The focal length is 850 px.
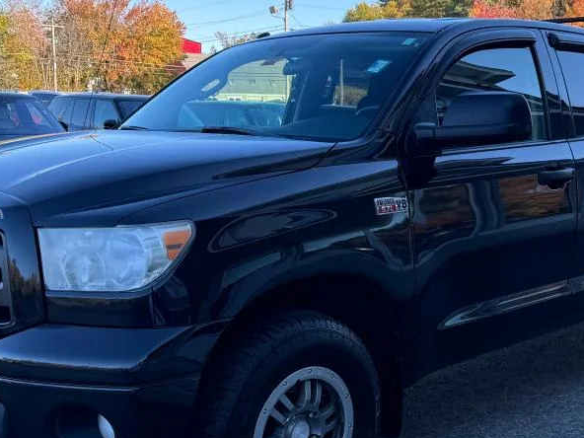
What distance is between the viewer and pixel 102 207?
2677mm

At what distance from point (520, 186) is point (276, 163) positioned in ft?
4.26

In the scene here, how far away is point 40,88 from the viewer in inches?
2301

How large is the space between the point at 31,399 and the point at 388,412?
4.71ft

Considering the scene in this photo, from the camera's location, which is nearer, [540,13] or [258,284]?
[258,284]

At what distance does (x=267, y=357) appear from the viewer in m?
2.73

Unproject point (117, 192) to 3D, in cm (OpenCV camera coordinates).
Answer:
(-54, -8, 273)

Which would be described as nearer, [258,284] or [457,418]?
[258,284]

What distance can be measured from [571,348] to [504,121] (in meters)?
2.82

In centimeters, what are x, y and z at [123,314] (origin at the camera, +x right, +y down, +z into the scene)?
(-50, 29, 257)

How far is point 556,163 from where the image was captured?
3.93m

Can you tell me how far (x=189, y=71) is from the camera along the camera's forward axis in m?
4.53

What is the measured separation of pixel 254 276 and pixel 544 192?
1.71 m

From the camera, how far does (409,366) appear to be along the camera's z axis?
3338 millimetres

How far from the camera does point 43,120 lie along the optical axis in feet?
42.6

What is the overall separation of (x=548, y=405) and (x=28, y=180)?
9.72 feet

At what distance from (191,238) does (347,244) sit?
63 cm

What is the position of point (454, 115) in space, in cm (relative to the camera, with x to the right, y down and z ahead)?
(63, -40, 329)

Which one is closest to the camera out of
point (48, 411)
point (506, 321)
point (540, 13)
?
point (48, 411)

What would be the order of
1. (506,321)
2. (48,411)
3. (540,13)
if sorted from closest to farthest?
(48,411)
(506,321)
(540,13)

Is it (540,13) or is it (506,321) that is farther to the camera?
(540,13)

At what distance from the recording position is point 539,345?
18.5ft

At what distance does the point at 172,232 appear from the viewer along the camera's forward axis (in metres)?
2.63
